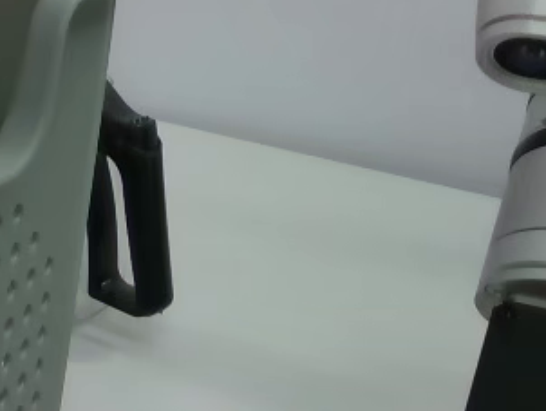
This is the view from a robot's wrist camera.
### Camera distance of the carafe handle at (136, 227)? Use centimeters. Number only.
49.1

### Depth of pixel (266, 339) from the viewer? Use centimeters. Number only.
54.4

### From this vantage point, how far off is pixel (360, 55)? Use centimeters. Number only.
87.3

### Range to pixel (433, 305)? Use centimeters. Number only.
62.2

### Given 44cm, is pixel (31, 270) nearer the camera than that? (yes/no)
Yes

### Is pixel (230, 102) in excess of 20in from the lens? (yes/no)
Yes

